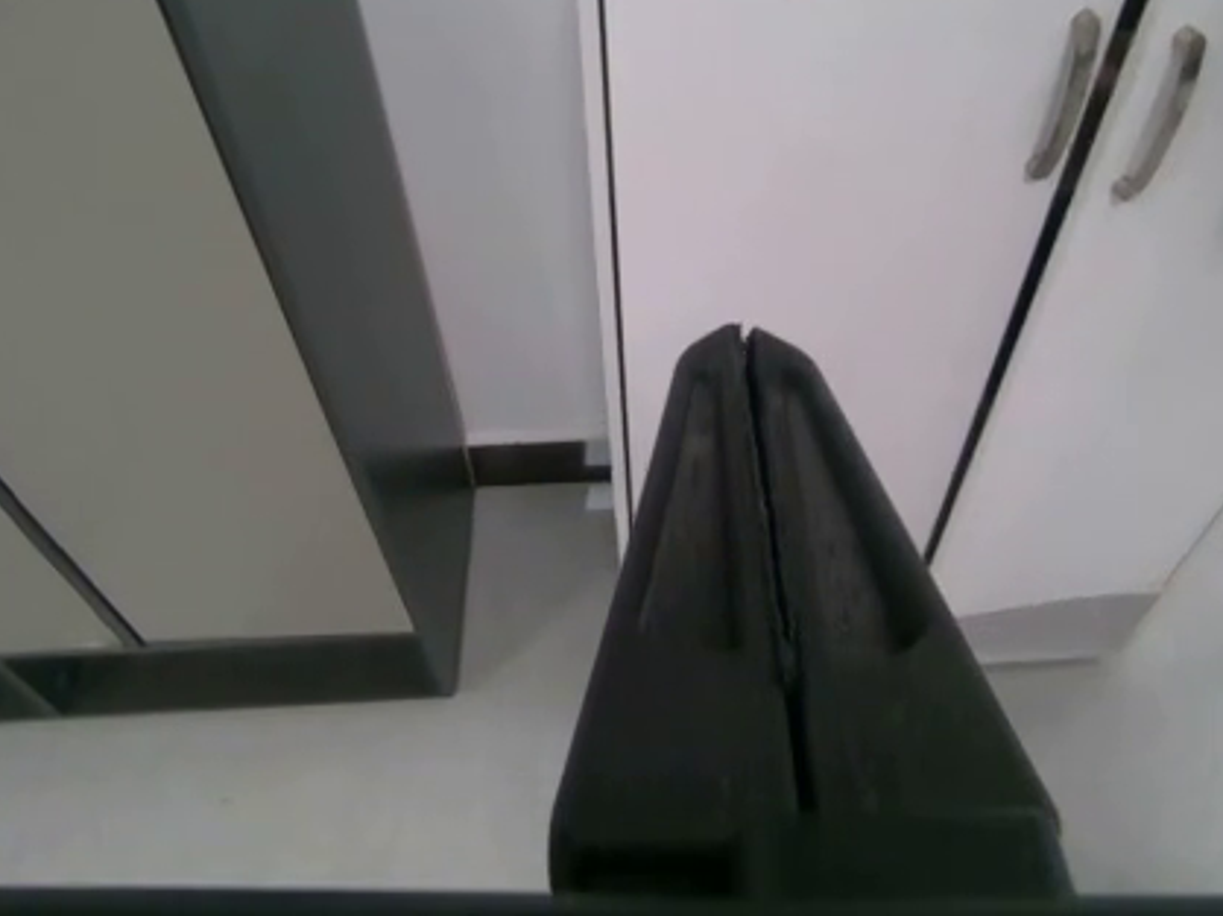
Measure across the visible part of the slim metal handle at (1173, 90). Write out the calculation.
Physical size ≈ 9.7 cm
Endpoints: (1130, 196), (1198, 31)
Apparent size = sqrt((1198 - 1130)^2 + (196 - 31)^2) = 178 px
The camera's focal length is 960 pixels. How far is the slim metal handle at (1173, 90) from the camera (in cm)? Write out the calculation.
Depth = focal length * physical size / apparent size = 960 * 9.7 / 178 = 52.3 cm
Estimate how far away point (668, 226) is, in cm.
55.3
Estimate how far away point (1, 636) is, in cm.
86.7
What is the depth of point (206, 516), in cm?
74.0
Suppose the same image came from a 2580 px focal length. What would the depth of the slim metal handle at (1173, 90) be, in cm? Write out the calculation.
Depth = focal length * physical size / apparent size = 2580 * 9.7 / 178 = 140.6 cm
